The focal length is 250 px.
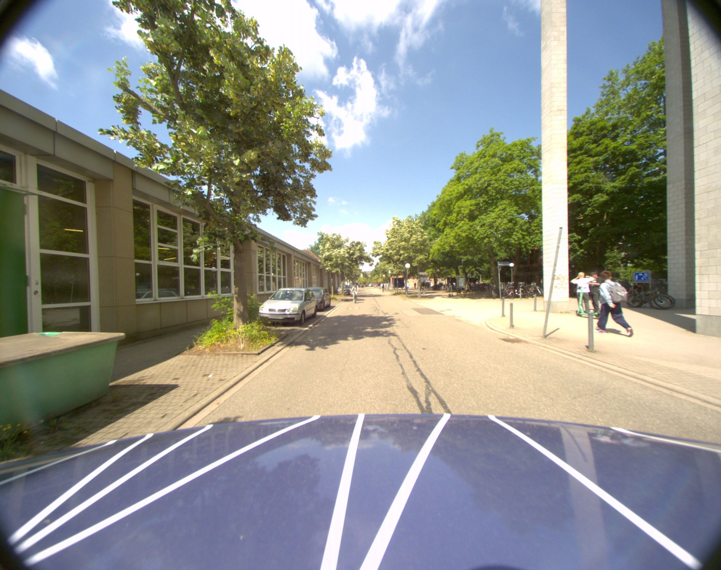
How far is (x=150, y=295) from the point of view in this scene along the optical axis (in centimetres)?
795

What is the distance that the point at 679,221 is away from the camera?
11.2 m

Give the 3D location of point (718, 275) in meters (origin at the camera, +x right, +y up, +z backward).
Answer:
(8.36, 0.29, -5.94)

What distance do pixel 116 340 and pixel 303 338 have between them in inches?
185

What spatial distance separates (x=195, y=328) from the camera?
32.1ft

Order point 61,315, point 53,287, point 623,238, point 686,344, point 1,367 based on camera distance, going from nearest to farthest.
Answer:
point 1,367 → point 53,287 → point 686,344 → point 61,315 → point 623,238

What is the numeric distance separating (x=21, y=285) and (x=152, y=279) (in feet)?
9.97

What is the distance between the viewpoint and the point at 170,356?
6.07 meters

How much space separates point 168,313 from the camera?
839cm

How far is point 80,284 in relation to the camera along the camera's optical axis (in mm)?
6191

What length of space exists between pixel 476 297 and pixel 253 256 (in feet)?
61.1

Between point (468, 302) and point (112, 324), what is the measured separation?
19048mm

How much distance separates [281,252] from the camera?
19.8 m

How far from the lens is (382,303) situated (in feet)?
69.0

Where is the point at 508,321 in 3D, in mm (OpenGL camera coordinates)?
(5820, -1329, -10060)

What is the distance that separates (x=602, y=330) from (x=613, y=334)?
26.1 inches

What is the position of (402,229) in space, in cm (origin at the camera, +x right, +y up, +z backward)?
(432, 619, -2685)

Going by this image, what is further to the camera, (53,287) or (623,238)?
(623,238)

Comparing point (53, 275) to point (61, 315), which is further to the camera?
point (61, 315)

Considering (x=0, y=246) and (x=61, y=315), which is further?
(x=61, y=315)

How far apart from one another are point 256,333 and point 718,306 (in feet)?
36.4

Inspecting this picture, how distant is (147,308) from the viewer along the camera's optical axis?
7.52 m

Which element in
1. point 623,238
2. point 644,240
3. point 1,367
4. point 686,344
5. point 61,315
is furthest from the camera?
point 623,238
